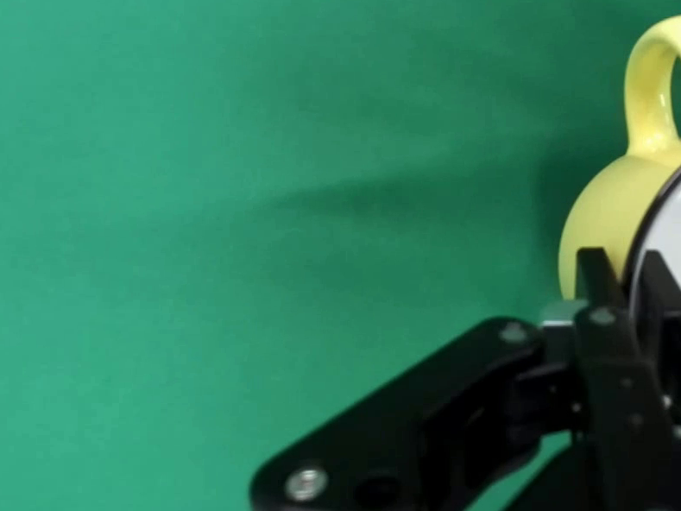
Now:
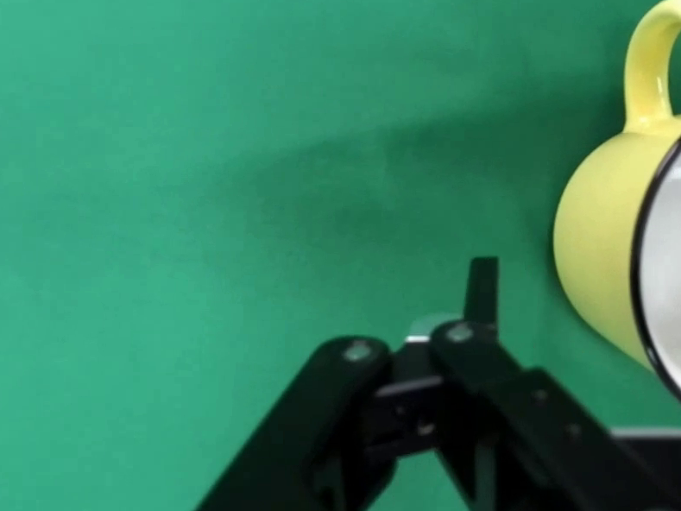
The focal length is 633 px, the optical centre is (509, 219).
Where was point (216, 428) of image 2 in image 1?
[183, 444]
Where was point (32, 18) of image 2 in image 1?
[29, 65]
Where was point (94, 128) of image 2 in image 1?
[83, 169]
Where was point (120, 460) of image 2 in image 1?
[92, 470]
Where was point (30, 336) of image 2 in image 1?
[13, 356]
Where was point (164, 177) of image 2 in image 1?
[147, 217]
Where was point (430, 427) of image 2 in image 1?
on the gripper
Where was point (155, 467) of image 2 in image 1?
[125, 477]
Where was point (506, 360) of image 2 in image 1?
on the gripper
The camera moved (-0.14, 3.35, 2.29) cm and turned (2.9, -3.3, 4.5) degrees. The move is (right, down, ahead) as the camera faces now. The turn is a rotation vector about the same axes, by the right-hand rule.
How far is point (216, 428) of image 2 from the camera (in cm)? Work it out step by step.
Match in image 1: (183, 444)
Lens distortion: small
With the camera's turn undone = (183, 444) rotated by (-2.9, 3.3, -4.5) degrees = (241, 498)
Parallax in y = 498 − 428 = 70 px
Pixels from centre = 498 − 219 = 279 px
Depth = (focal length × move down − pixels from centre × move ahead) ÷ parallax = (633 × 3.35 − 279 × 2.29) ÷ 70 = (2120.55 − 638.91) ÷ 70 = 1481.64 ÷ 70 = 21.2 cm
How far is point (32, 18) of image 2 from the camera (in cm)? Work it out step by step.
Match in image 1: (29, 65)
Lens distortion: small
With the camera's turn undone = (29, 65) rotated by (-2.9, 3.3, -4.5) degrees = (79, 139)
Parallax in y = 139 − 18 = 121 px
Pixels from centre = 139 − 219 = -80 px
Depth = (focal length × move down − pixels from centre × move ahead) ÷ parallax = (633 × 3.35 − (-80) × 2.29) ÷ 121 = (2120.55 − (-183.2)) ÷ 121 = 2303.75 ÷ 121 = 19.0 cm
